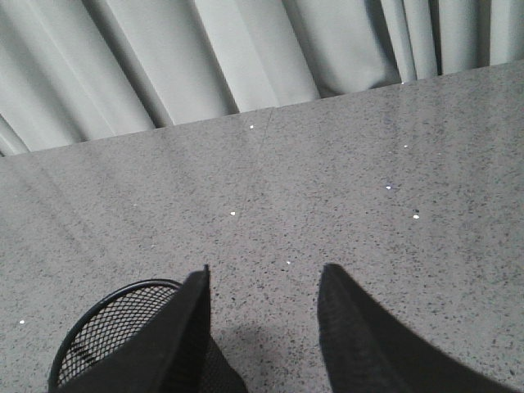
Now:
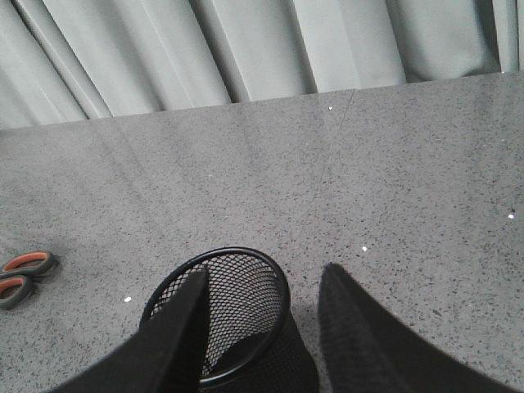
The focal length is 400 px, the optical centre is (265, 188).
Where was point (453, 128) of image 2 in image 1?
[363, 139]
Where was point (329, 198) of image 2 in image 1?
[254, 216]
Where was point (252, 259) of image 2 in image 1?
[168, 289]
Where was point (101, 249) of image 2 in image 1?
[21, 295]
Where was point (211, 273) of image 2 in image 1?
[128, 310]
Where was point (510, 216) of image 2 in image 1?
[415, 216]
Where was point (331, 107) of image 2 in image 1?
[252, 126]
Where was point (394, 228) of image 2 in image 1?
[314, 238]
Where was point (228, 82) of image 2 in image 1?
[150, 107]
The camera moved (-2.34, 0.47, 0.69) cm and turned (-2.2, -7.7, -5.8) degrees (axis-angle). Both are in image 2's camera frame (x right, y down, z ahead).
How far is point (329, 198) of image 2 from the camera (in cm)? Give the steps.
In image 1: (254, 216)
Lens distortion: small
With the camera's turn undone = (254, 216) rotated by (2.2, 7.7, 5.8) degrees = (306, 202)
Shift in x = 306 - 329 = -23 px
Pixels from centre = 306 - 265 = 41 px
Depth = (focal length · move right - pixels from centre · move ahead) / shift = (400 · (-2.34) - 41 · 0.69) / (-23) = (-936 - 28.29) / (-23) = -964.29 / (-23) = 41.9 cm
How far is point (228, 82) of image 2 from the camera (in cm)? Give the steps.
In image 1: (150, 107)
Lens distortion: small
With the camera's turn undone = (150, 107) rotated by (2.2, 7.7, 5.8) degrees = (215, 85)
Shift in x = 215 - 228 = -13 px
Pixels from centre = 215 - 265 = -50 px
Depth = (focal length · move right - pixels from centre · move ahead) / shift = (400 · (-2.34) - (-50) · 0.69) / (-13) = (-936 - (-34.5)) / (-13) = -901.5 / (-13) = 69.3 cm
